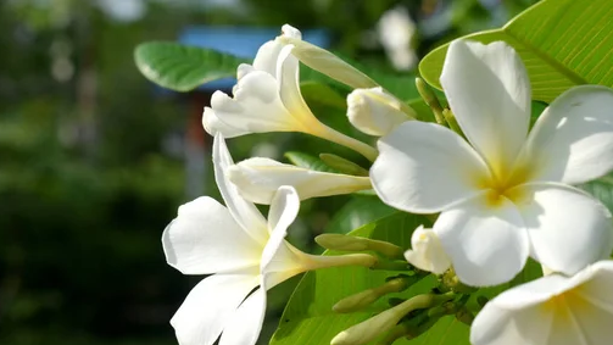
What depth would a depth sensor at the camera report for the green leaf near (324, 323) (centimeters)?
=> 50.7
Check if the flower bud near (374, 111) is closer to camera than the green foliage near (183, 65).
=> Yes.
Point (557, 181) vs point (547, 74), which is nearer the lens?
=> point (557, 181)
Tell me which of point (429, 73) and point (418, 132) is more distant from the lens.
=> point (429, 73)
